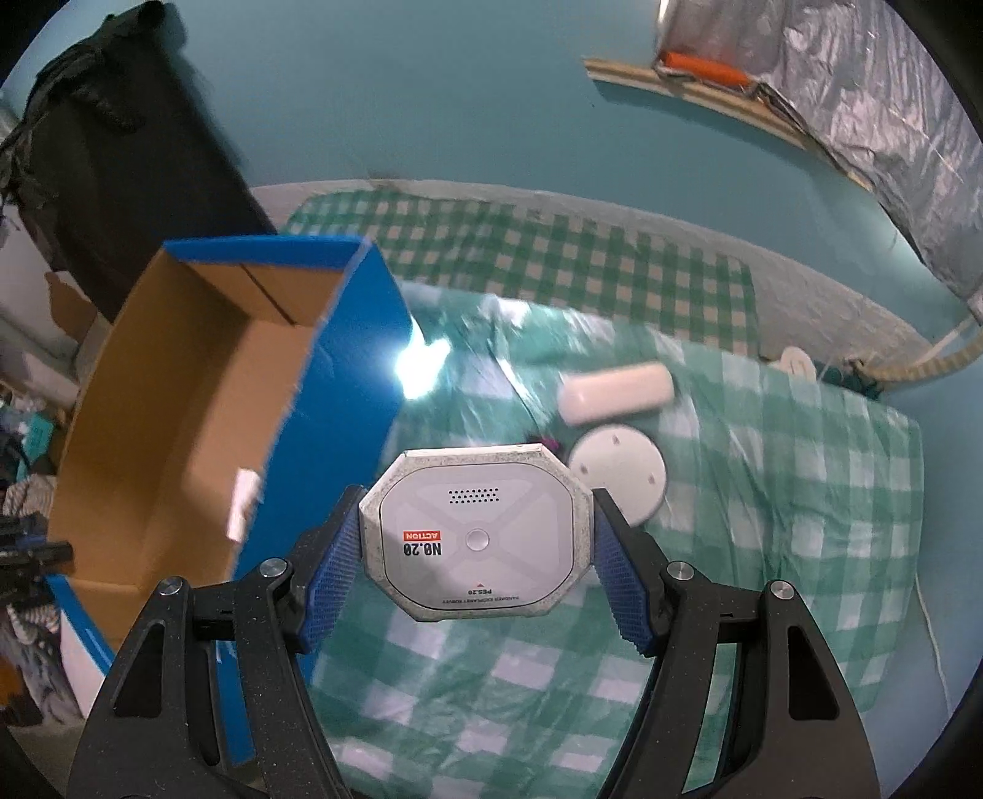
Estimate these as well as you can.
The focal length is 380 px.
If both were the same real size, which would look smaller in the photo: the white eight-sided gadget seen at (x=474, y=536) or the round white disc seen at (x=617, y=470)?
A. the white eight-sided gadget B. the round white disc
B
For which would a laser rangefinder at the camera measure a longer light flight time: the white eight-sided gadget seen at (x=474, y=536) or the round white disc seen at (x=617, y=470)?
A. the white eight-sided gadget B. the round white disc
B
